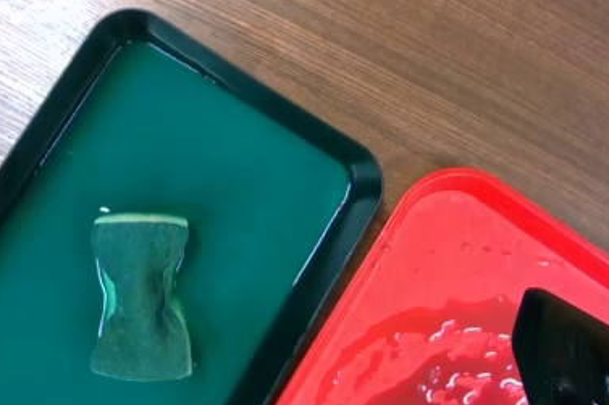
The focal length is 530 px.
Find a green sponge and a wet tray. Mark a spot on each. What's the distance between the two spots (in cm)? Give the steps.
Green sponge: pixel (144, 350), depth ≈ 29.6 cm
Wet tray: pixel (159, 134), depth ≈ 32.5 cm
Difference in the image plane ≈ 12.2 cm
Depth difference = 32.5 − 29.6 = 2.9 cm
Distance = √(difference in the image plane² + depth difference²) = √(12.2² + 2.9²) = 12.5 cm
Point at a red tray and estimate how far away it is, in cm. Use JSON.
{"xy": [409, 355], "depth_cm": 33.1}
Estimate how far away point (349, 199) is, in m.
0.336
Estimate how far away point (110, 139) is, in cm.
32.1
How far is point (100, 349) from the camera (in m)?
0.295
